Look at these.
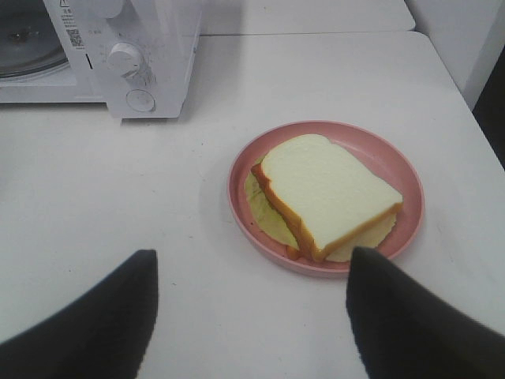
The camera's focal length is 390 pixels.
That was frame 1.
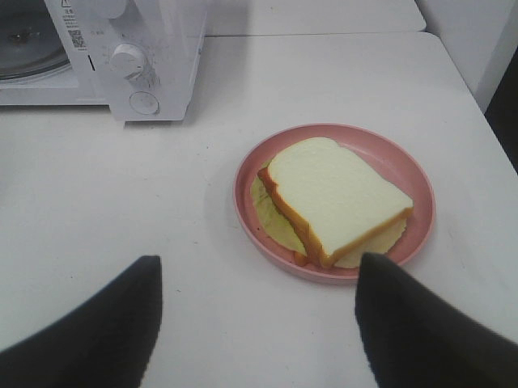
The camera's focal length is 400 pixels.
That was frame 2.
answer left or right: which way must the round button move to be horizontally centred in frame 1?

right

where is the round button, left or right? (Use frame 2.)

left

